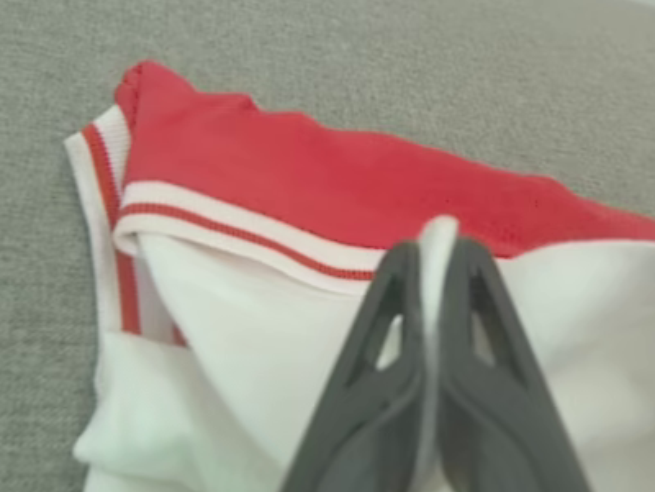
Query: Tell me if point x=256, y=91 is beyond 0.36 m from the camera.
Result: No.
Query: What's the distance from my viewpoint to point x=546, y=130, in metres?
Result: Around 0.279 m.
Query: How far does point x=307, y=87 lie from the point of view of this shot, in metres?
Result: Around 0.253 m.
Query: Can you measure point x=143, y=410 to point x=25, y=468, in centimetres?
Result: Around 2.4 cm.
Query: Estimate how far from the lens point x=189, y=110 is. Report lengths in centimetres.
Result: Around 20.5 cm.
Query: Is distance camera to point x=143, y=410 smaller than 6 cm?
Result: No.
